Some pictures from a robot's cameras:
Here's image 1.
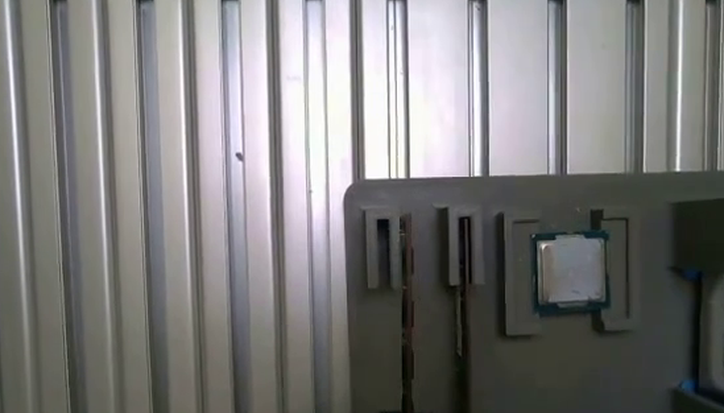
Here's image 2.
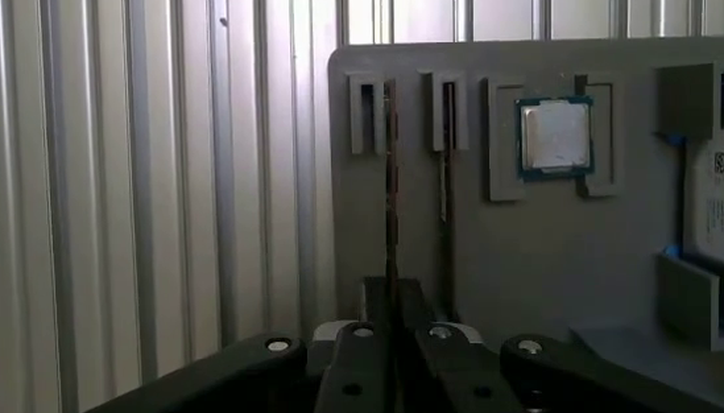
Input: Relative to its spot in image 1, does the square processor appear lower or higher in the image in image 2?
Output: Higher.
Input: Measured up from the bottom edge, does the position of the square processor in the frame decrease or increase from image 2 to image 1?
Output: Decrease.
